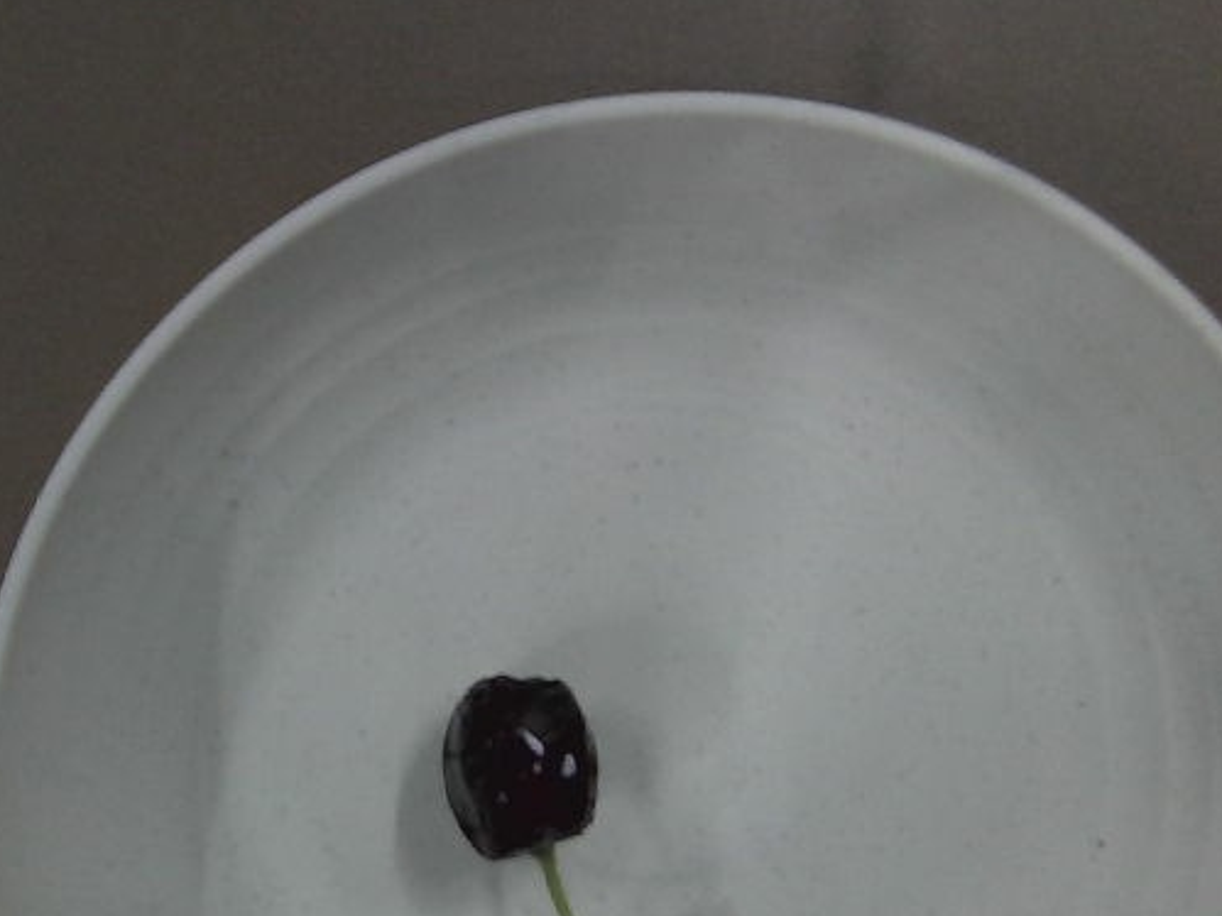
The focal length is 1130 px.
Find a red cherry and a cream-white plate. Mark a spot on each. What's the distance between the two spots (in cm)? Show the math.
Red cherry: pixel (522, 765), depth ≈ 15.9 cm
Cream-white plate: pixel (160, 437), depth ≈ 15.9 cm
Gap in the image plane ≈ 6.9 cm
Depth gap = 15.9 - 15.9 = 0.0 cm
Distance = sqrt(gap in the image plane^2 + depth gap^2) = sqrt(6.9^2 + 0.0^2) = 6.9 cm
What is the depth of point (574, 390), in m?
0.18
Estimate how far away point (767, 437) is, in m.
0.18
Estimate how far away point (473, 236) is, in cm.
16.2
